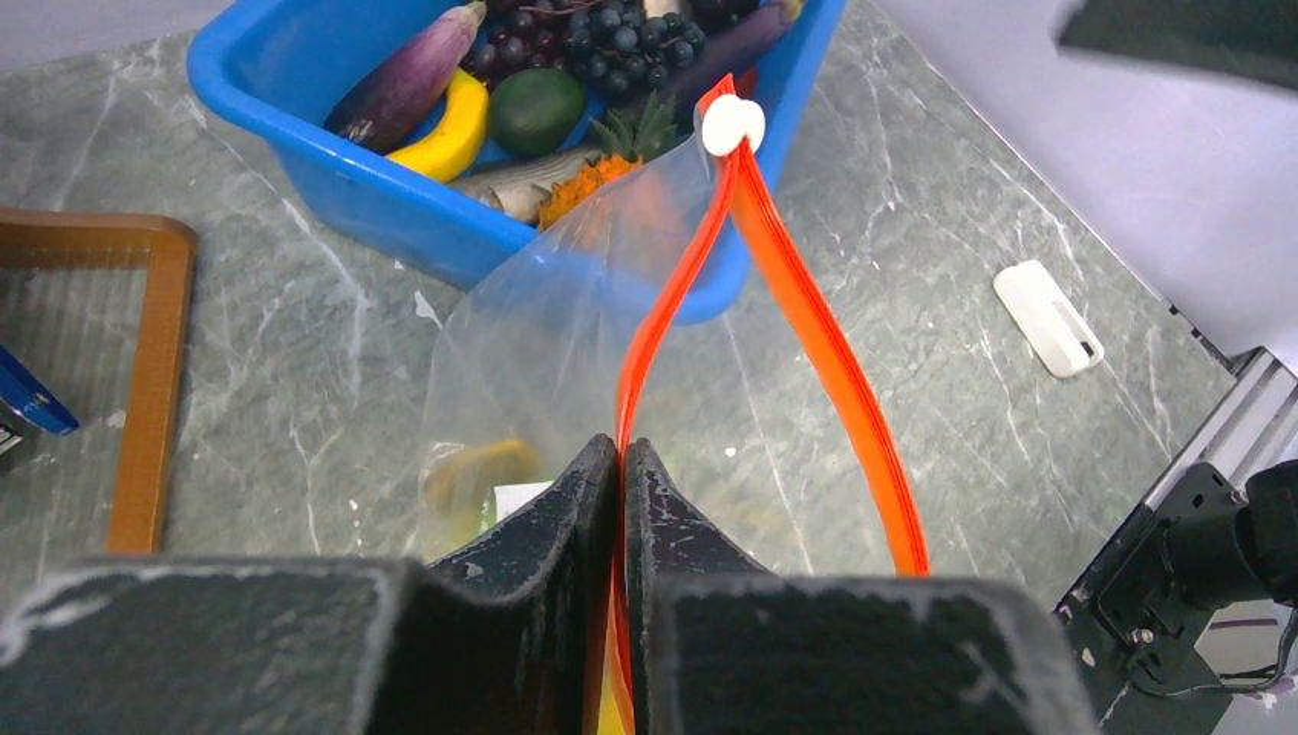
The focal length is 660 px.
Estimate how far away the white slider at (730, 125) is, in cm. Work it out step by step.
Actual span ≈ 1.7 cm
Edge pixels: (700, 125), (764, 125)
Span in pixels = 764 - 700 = 64 px
Depth = focal length * actual span / span in pixels = 660 * 1.7 / 64 = 17.5 cm
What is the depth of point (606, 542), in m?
0.101
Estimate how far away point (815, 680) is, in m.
0.030
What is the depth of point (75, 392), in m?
0.363
